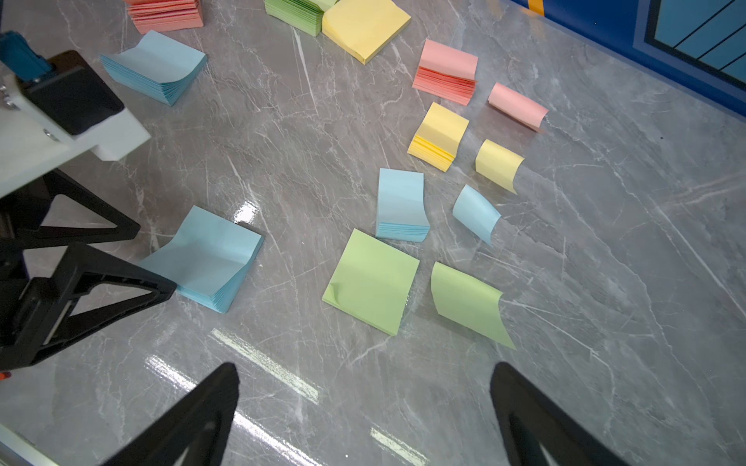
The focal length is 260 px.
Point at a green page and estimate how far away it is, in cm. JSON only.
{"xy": [371, 280], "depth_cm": 26.2}
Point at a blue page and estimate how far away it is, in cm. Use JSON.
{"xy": [475, 212], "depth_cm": 30.0}
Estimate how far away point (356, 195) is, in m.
0.299
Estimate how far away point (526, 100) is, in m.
0.343
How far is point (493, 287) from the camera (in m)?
0.282
